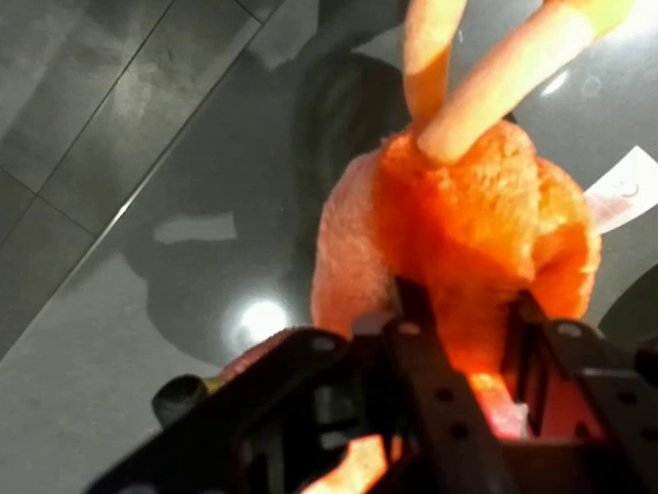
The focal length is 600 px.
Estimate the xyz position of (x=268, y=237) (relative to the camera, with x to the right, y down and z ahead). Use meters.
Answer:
(-0.029, -0.004, 0.294)

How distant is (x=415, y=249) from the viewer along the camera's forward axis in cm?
15.4

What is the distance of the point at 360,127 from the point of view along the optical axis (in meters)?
0.27

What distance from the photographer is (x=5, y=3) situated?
1133mm

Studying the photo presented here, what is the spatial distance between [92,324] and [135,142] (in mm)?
996

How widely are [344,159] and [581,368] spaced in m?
0.18

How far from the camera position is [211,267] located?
0.30 metres

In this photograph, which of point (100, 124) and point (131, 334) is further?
point (100, 124)

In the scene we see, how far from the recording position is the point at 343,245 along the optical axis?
0.17 metres

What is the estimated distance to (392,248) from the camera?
15.7cm

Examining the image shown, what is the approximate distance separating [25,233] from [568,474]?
1.46 meters

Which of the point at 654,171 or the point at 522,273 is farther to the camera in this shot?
the point at 654,171

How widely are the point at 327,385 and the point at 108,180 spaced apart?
1.28 meters

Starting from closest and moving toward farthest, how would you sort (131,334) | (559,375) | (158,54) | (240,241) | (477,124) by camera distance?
(559,375), (477,124), (240,241), (131,334), (158,54)

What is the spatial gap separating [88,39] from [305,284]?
1.04 metres

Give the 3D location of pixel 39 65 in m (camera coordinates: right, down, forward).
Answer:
(-0.561, -0.352, 1.186)

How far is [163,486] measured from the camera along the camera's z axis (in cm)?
8.4

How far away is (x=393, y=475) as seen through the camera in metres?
0.09

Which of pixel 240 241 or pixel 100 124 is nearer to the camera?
pixel 240 241

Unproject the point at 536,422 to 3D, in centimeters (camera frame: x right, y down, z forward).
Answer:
(4.6, 3.9, 13.1)

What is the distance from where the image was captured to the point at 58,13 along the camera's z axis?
44.63 inches

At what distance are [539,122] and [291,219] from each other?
121 mm

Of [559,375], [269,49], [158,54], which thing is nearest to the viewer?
[559,375]
